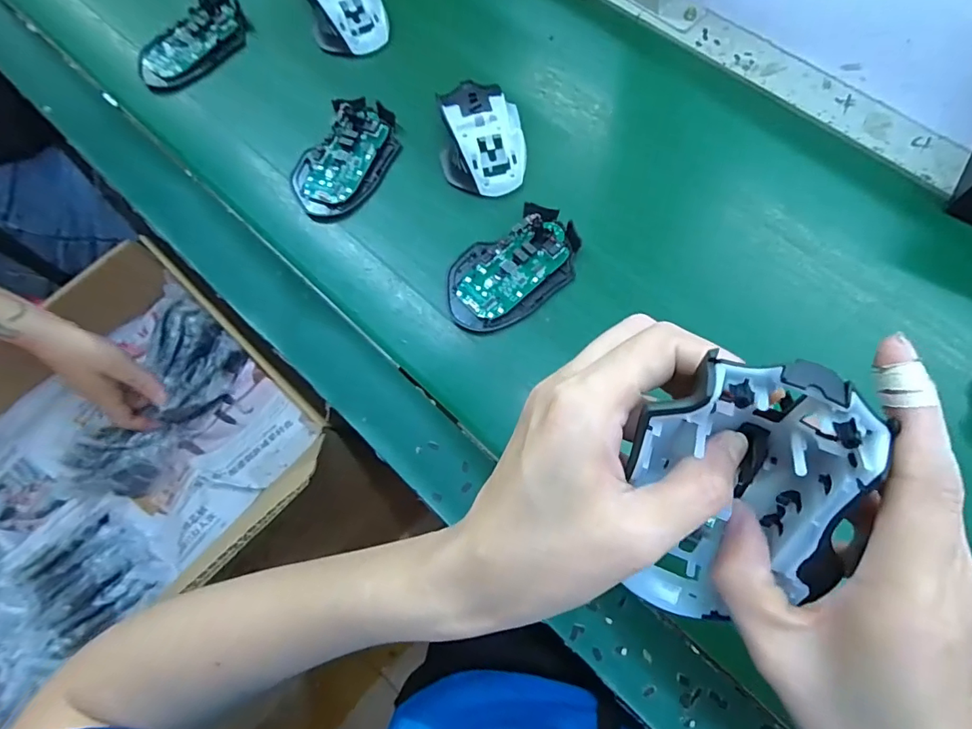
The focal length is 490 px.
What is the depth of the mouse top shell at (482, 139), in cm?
41.5
